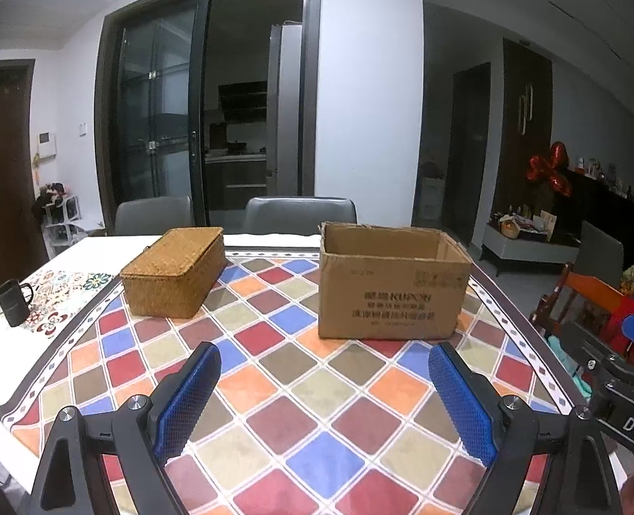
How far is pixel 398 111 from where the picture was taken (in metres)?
1.340

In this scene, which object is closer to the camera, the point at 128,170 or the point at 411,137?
the point at 411,137

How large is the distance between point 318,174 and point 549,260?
2351mm

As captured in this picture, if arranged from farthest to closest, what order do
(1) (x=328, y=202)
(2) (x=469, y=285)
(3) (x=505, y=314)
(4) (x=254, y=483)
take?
(1) (x=328, y=202) → (2) (x=469, y=285) → (3) (x=505, y=314) → (4) (x=254, y=483)

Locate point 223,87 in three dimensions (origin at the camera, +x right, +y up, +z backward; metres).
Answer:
(-1.216, 2.209, -3.023)

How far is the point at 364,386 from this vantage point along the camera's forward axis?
34.8cm

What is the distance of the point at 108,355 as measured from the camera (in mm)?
358

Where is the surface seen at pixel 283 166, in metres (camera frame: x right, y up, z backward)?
(-0.210, 0.563, -1.670)

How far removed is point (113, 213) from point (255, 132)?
2311 millimetres

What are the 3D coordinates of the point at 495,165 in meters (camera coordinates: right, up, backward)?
(1.669, 0.885, -2.149)

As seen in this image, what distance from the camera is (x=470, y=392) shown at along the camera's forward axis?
7.5cm

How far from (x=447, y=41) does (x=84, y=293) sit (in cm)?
375.2

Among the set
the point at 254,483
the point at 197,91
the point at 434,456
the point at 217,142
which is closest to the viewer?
the point at 254,483

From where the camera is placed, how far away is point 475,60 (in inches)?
85.03

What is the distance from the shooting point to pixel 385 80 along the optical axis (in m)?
1.268

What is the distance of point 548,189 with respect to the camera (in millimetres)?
1977

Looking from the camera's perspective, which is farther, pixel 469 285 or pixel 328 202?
pixel 328 202

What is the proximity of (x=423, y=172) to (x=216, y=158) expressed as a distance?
2730mm

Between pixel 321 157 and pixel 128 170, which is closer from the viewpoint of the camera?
pixel 321 157

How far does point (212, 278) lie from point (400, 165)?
1.265 meters

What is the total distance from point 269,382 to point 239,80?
3.711 m

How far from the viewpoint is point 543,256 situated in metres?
2.016

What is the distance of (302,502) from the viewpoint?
0.198 metres
